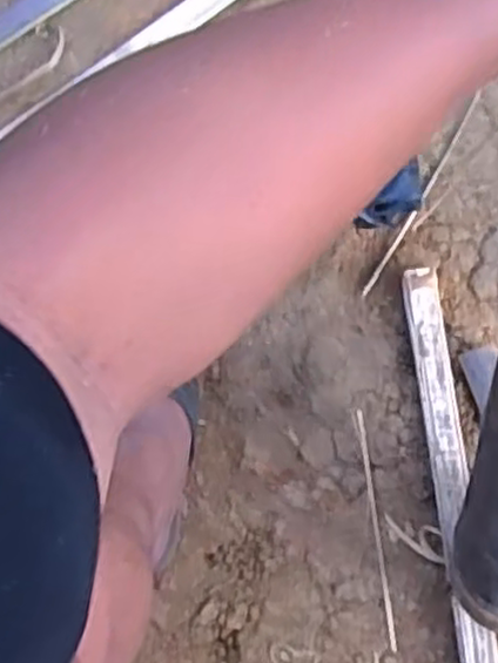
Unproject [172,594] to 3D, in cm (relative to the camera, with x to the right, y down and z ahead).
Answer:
(-6.0, 20.7, 69.8)

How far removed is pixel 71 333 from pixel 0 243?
29 mm

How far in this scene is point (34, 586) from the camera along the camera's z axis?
181 millimetres

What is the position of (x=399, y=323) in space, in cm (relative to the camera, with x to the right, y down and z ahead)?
(13.2, -0.8, 73.3)

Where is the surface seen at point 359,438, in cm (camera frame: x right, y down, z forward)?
(9.3, 8.7, 71.1)

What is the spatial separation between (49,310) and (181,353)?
0.050m

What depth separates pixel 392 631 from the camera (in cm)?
67.4

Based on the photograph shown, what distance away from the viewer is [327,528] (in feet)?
2.291

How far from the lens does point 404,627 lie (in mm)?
675

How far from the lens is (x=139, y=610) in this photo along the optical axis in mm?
388

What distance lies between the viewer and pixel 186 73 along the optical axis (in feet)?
0.768

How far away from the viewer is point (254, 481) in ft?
2.343

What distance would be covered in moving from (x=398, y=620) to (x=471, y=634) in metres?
0.057

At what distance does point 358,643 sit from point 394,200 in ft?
1.139

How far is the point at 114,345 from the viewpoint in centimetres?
22.8

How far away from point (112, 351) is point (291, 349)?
517mm

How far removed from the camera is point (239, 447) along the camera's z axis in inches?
28.45
